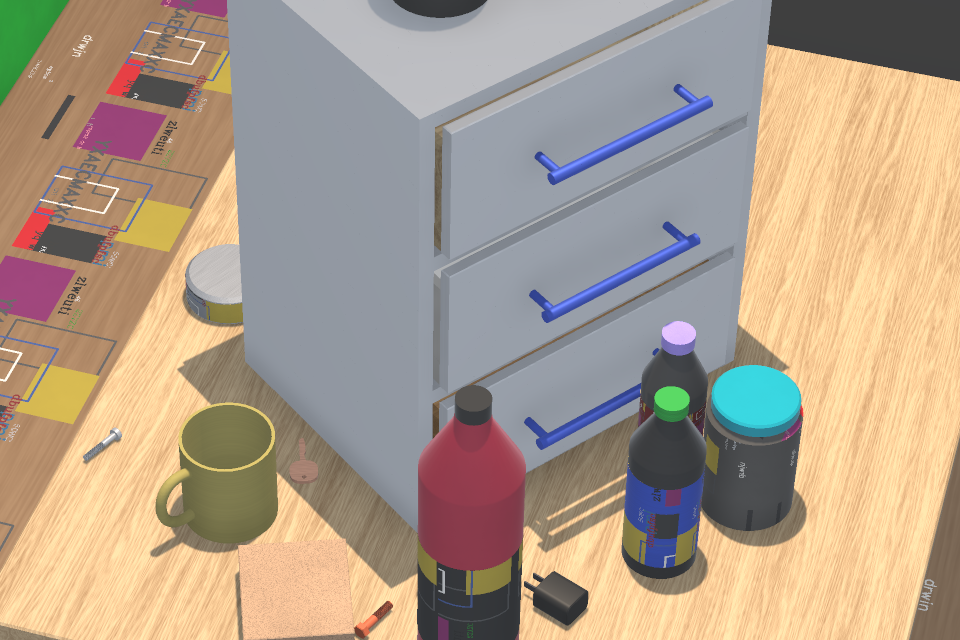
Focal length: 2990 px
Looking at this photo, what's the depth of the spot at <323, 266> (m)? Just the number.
2.62
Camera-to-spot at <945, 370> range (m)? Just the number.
2.86
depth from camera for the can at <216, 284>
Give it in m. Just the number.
2.88
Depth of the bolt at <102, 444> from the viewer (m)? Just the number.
2.76
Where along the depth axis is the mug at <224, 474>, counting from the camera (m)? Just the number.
2.62
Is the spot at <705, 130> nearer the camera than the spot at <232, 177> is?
Yep
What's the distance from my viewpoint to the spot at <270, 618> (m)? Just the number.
2.57
